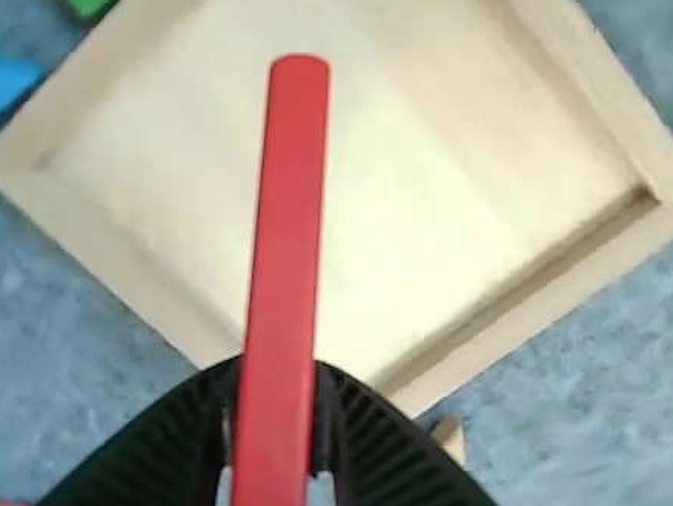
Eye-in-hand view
### Not the pixel distance, the real one: how far is the tray seen at 578,49 from the point at 572,219?
a. 0.013 m
b. 0.029 m
c. 0.042 m
d. 0.019 m
c.

### Depth reading at the tray seen at 578,49?
a. 0.147 m
b. 0.087 m
a.

### Is the point at 572,219 located more distant from the camera compared to the point at 128,482?
a. Yes
b. No
a.

### Taking 0.1 m as the threshold, is the point at 489,214 beyond it from the camera?
a. No
b. Yes
b.

### Checking: how far is the point at 43,69 from the point at 506,306?
a. 0.063 m
b. 0.124 m
b.

### What is the depth value of the point at 506,306?
a. 0.175 m
b. 0.105 m
a.

### If you measured straight from the point at 175,120 to the point at 489,214 with a ruler, what would you get?
a. 0.078 m
b. 0.052 m
c. 0.118 m
a.

